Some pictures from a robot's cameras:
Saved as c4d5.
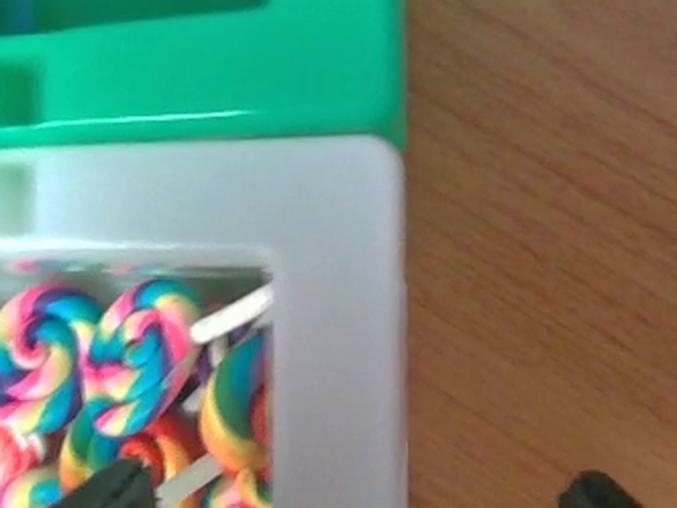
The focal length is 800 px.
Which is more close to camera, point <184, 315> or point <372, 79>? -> point <372, 79>
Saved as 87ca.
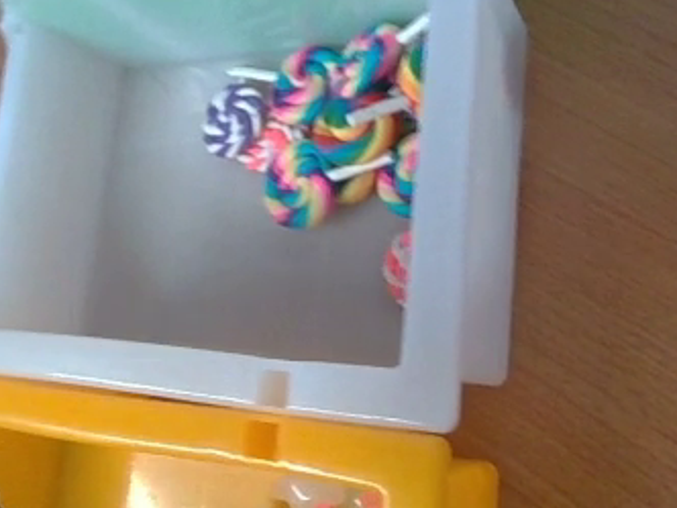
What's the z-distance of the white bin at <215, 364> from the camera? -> roughly 15.9 centimetres
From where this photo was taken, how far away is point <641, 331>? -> roughly 19.9 centimetres
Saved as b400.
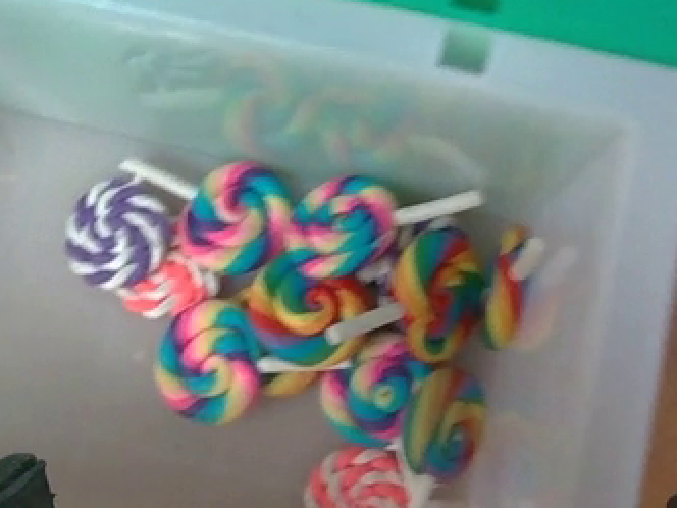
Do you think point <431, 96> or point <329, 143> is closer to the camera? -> point <431, 96>
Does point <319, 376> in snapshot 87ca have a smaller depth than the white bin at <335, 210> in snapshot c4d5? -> no
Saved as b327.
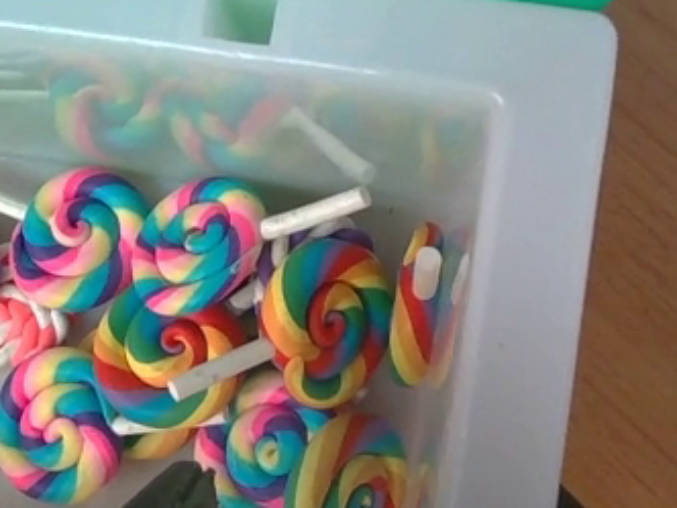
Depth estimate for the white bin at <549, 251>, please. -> roughly 7.9 centimetres
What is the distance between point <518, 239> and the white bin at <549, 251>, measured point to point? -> roughly 0.3 centimetres
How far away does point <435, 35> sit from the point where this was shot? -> roughly 8.1 centimetres
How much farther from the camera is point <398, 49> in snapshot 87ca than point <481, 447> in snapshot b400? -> 4.5 centimetres
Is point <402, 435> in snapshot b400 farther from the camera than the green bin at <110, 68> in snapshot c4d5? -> yes
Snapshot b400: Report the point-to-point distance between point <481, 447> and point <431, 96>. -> roughly 8.5 centimetres
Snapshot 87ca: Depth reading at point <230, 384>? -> roughly 15.6 centimetres
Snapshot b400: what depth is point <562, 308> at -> roughly 12.7 centimetres
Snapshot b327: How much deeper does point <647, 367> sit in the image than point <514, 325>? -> roughly 6.8 centimetres
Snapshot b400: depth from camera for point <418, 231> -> roughly 16.9 centimetres
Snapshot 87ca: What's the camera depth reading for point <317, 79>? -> roughly 24.2 centimetres
